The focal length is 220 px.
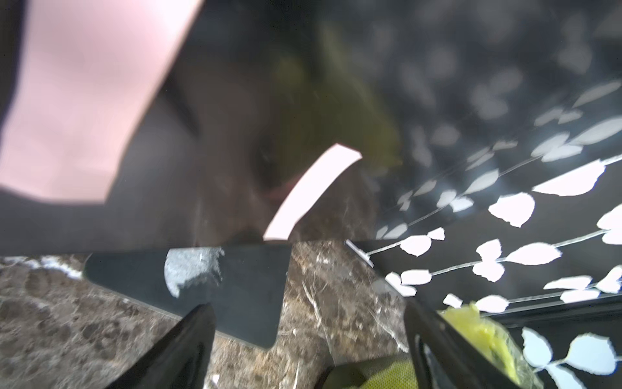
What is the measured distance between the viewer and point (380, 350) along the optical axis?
1.702 ft

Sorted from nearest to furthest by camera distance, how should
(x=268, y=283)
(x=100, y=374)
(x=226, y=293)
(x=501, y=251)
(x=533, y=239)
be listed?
(x=100, y=374)
(x=226, y=293)
(x=268, y=283)
(x=533, y=239)
(x=501, y=251)

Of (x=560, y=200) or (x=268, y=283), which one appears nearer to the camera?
(x=268, y=283)

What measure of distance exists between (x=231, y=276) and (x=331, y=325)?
243 mm

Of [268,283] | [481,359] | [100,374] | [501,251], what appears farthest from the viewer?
[501,251]

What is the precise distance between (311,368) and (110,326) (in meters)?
0.295

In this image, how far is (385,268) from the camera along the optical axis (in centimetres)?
71.1

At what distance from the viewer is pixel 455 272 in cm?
65.3

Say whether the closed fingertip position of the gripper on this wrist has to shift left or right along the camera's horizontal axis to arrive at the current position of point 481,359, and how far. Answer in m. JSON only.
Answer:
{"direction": "right", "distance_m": 0.051}

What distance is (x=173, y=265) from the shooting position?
0.281 meters

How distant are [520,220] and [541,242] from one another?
0.094 m

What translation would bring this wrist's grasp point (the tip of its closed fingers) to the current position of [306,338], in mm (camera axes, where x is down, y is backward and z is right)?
(198, -292, 2)

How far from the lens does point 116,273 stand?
242 millimetres

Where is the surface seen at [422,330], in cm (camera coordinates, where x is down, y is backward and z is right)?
(5.0, -8.3, 4.5)

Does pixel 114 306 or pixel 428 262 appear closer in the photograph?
pixel 114 306

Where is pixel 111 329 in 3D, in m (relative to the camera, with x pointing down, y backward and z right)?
(0.135, -0.224, -0.199)

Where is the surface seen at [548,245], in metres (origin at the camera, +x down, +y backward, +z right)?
(0.129, -0.533, 0.596)

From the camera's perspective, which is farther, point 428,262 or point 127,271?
point 428,262

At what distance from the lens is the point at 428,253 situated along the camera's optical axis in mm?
634

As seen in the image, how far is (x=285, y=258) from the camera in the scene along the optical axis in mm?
421

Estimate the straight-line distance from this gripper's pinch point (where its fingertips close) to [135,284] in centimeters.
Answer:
25.2

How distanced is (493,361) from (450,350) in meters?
0.231

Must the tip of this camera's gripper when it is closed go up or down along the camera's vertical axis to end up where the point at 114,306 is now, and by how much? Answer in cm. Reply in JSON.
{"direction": "down", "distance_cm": 6.7}

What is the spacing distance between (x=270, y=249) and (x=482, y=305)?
0.767 metres

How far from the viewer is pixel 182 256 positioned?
29.3 cm

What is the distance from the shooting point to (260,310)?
1.105 ft

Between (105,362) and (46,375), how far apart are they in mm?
38
